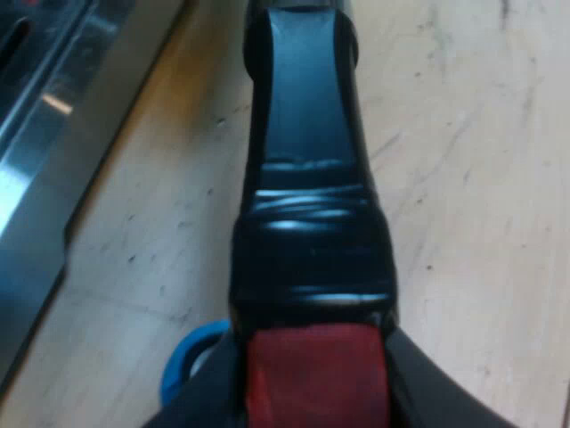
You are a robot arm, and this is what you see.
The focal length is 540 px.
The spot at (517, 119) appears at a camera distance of 269 mm.
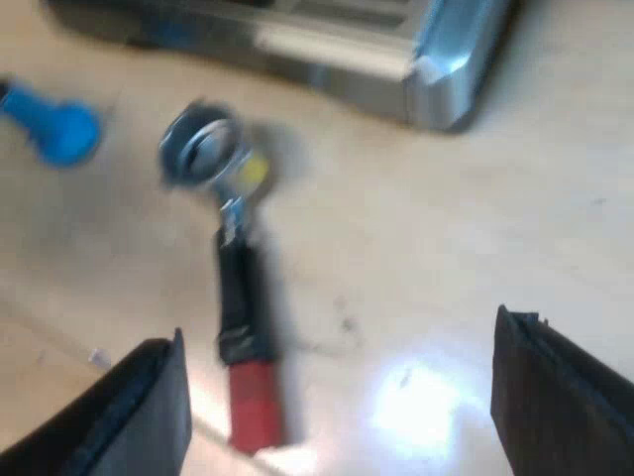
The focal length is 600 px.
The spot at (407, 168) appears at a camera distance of 350 mm.
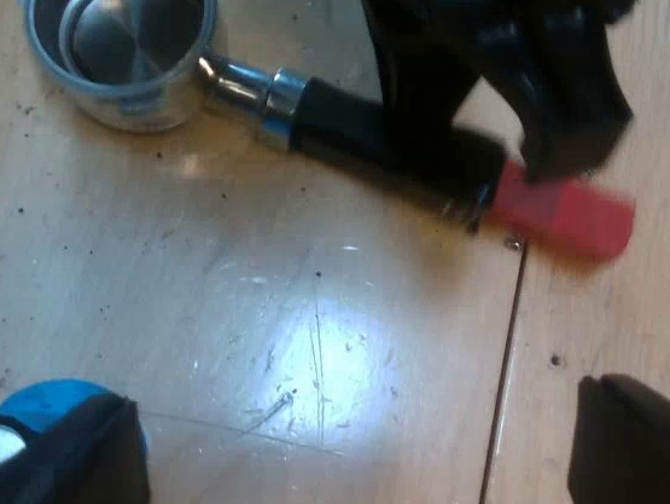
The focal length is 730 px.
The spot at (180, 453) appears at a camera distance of 234 mm.
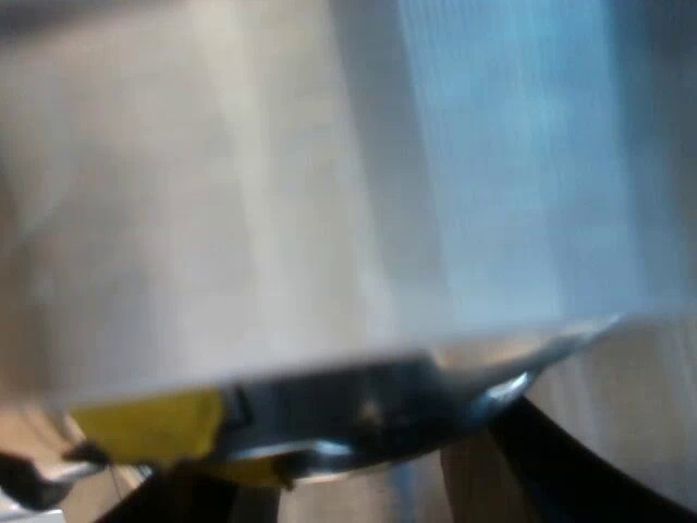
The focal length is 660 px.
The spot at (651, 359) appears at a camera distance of 401 mm.
